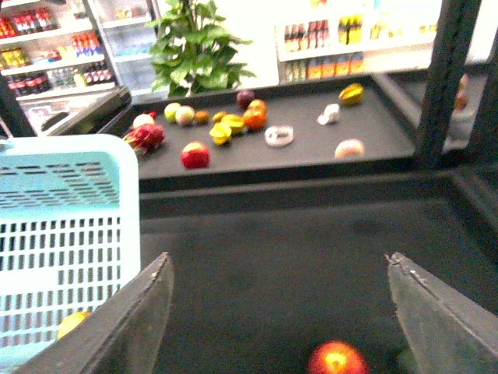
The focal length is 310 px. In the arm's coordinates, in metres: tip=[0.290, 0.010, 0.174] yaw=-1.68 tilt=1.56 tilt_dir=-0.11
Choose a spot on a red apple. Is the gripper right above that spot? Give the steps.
Red apple: at (336, 361)
Going straight down, the gripper lands: below the image
Error right in the image ~ 0.056 m
Error up in the image ~ 0.167 m
Image right, in the arm's axes = (cos(yaw), sin(yaw)) = (cos(-1.68), sin(-1.68)) = (-0.109, -0.994)
Image up, in the arm's axes = (-sin(yaw), cos(yaw)) = (0.994, -0.109)
Move = error right * image right + error up * image up = 0.056 * (-0.109, -0.994) + 0.167 * (0.994, -0.109) = (0.160, -0.074) m
Target = tip + move = (0.290, 0.010) + (0.160, -0.074) = (0.450, -0.064) m
Length of the move = sqrt(0.160**2 + (-0.074)**2) = 0.176 m
Lined up (within 0.02 m)? 0.176 >= 0.02, so no
